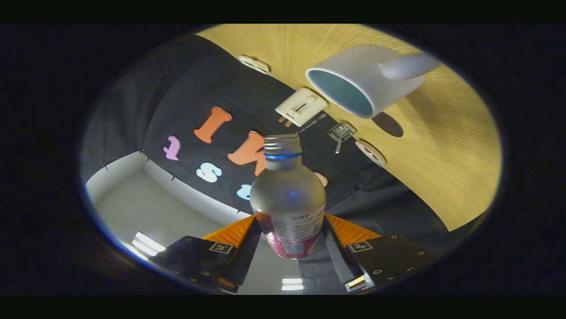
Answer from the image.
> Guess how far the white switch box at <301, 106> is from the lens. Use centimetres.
46.8 cm
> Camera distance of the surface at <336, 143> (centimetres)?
99.1 cm
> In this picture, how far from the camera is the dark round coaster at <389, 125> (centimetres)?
28.1 cm
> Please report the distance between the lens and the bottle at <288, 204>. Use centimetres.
9.5 cm
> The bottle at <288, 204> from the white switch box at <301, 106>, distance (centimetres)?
46.1 cm
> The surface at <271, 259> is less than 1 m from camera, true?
nope
